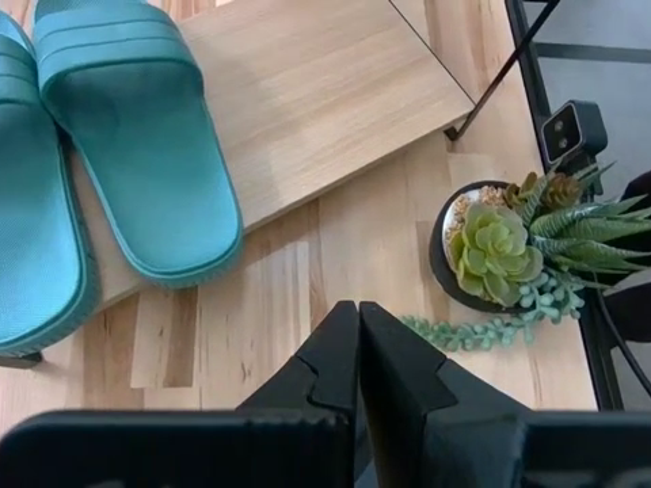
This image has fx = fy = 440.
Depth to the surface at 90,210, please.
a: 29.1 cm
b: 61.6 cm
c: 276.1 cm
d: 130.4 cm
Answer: a
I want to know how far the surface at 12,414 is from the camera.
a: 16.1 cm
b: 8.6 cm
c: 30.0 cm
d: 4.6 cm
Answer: c
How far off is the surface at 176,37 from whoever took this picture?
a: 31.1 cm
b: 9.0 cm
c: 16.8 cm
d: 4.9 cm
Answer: a
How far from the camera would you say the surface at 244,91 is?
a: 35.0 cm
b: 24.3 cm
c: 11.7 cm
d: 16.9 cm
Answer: a
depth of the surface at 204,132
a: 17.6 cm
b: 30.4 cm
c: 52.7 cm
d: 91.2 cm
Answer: b
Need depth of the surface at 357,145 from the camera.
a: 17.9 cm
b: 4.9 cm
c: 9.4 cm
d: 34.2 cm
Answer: d
